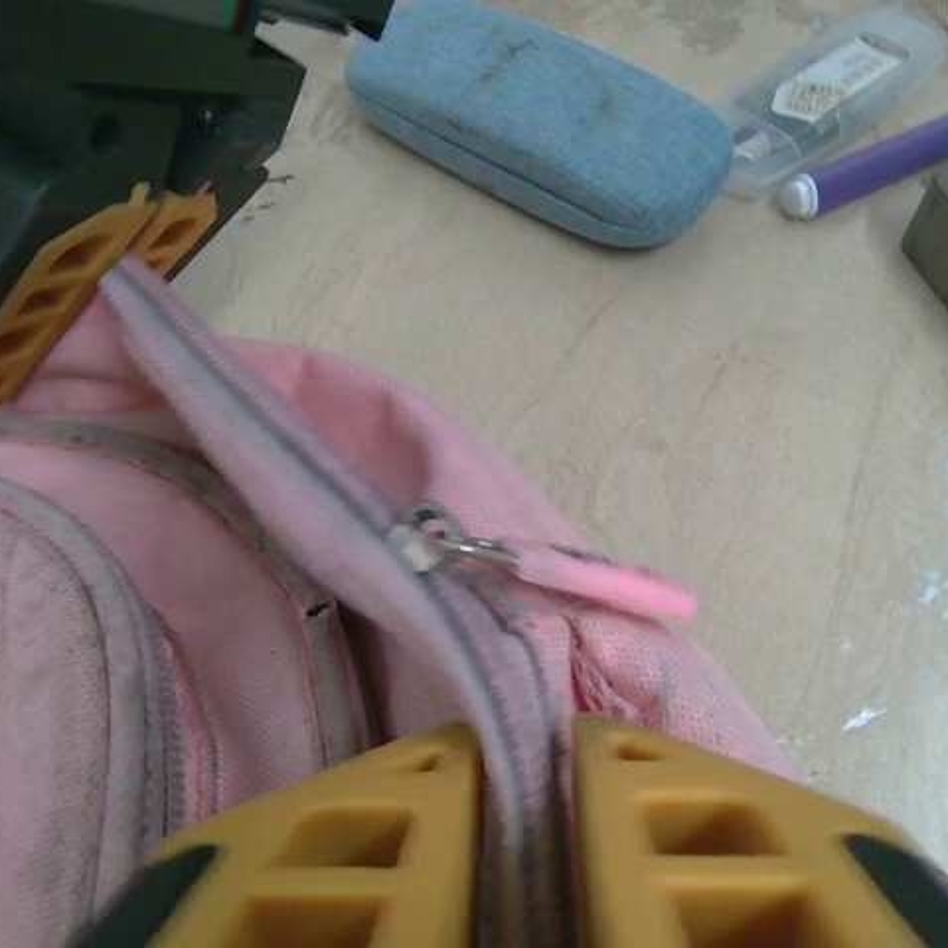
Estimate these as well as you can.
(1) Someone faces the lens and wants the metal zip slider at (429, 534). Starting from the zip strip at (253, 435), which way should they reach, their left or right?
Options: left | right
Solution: left
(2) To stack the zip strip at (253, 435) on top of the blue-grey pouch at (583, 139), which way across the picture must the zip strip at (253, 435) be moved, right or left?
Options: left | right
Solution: right
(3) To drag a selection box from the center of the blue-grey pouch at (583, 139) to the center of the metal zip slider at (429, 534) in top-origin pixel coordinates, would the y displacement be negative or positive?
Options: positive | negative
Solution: positive
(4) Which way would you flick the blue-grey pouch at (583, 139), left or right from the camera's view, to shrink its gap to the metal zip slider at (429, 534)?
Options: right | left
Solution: left
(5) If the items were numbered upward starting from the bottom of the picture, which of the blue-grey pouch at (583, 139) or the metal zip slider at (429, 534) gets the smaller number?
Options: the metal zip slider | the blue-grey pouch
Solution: the metal zip slider
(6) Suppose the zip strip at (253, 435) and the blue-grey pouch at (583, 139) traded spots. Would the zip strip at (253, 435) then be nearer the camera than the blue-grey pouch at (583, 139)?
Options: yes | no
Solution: no
